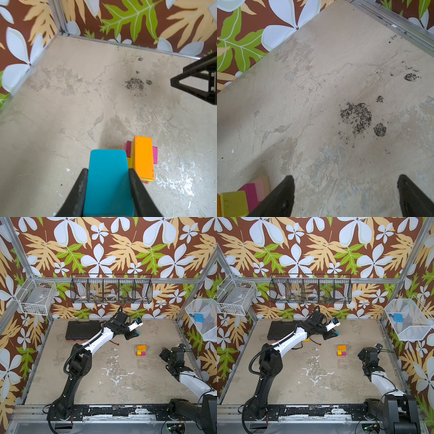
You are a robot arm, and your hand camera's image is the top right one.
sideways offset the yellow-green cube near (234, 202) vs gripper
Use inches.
Probably 5.2 inches to the left.
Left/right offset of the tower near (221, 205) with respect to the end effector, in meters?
Something like 0.138 meters to the left.
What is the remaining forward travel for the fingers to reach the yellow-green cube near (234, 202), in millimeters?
Still 31 millimeters.
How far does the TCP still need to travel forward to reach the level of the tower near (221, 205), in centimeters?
Approx. 2.4 centimeters.
